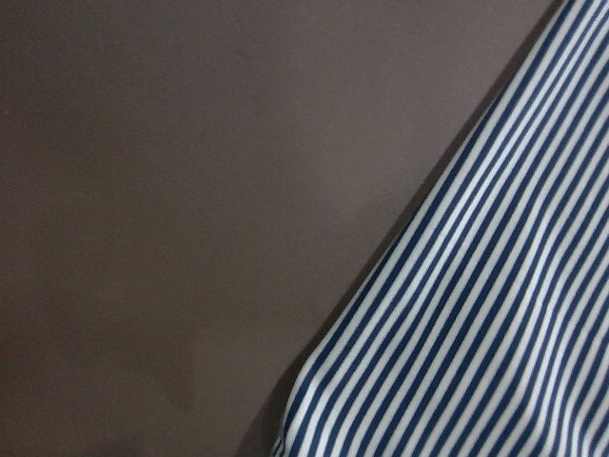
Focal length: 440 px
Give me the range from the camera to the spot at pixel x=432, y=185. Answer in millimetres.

185 mm.

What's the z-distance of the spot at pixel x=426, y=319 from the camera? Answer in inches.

7.1 in.

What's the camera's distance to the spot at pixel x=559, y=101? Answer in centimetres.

18.5 cm.

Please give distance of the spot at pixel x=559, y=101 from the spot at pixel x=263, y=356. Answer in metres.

0.163 m.

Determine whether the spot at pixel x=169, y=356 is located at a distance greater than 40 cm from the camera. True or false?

False.

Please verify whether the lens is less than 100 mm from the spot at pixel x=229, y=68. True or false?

False.

